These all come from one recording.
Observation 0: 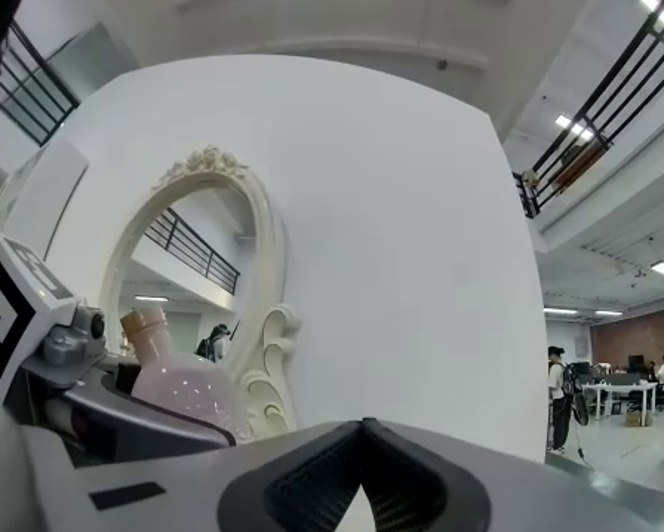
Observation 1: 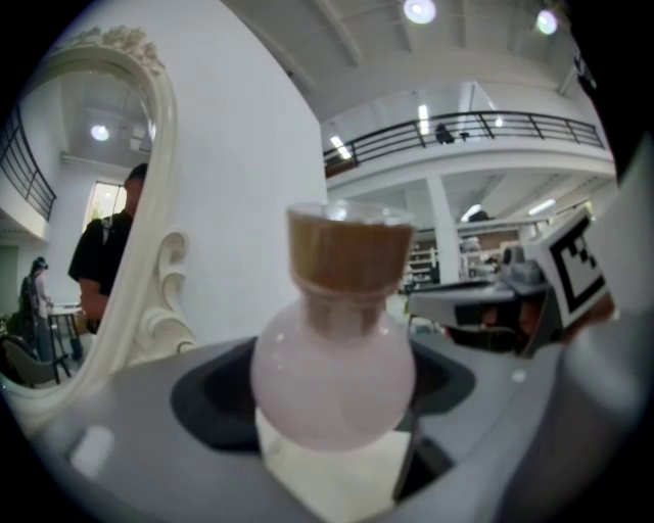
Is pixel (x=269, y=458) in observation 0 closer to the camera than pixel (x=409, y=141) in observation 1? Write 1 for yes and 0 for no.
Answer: 1
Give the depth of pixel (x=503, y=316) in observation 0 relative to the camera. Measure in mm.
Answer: roughly 391mm
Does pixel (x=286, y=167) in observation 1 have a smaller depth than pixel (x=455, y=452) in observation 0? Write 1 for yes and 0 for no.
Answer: 0
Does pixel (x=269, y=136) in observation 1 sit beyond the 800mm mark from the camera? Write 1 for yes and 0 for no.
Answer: 0
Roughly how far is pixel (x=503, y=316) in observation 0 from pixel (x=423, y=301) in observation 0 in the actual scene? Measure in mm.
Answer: roughly 190mm
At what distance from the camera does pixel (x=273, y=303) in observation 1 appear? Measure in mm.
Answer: roughly 380mm
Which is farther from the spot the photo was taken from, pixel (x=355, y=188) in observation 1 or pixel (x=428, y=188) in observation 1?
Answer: pixel (x=355, y=188) in observation 1
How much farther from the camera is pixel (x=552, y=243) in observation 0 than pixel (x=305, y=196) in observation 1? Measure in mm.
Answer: 1259mm
